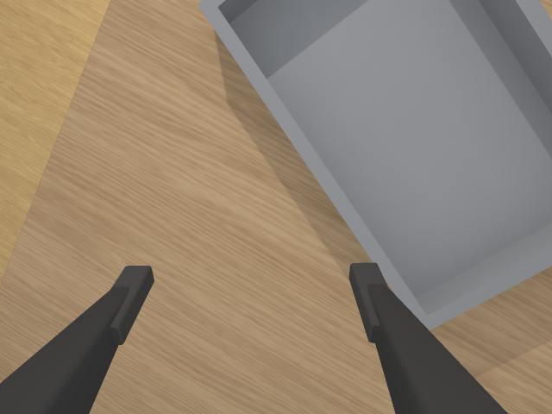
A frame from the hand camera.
Query: what is distance of the tray at 441,135 to the camera
Measure in centimeters. Answer in a sentence.
Result: Measured from the camera, the tray at 441,135 is 18.7 cm away.
Query: Find out if pixel 460,98 is farther than 30 cm from the camera
Result: no
Query: Estimate how far from the lens pixel 545,399 is. Measure in centimeters. Answer in a sentence.
Result: Seen from the camera, pixel 545,399 lies at a depth of 20.4 cm.
Query: what's the real distance pixel 447,78 to the tray at 441,135
Measure in centimeters. Answer in a sentence.
Result: The Euclidean distance from pixel 447,78 to the tray at 441,135 measures 3.0 cm.
Query: What is the depth value of pixel 529,53? Measure in centimeters. Answer in a sentence.
Result: The camera sees pixel 529,53 at a depth of 16.7 cm.
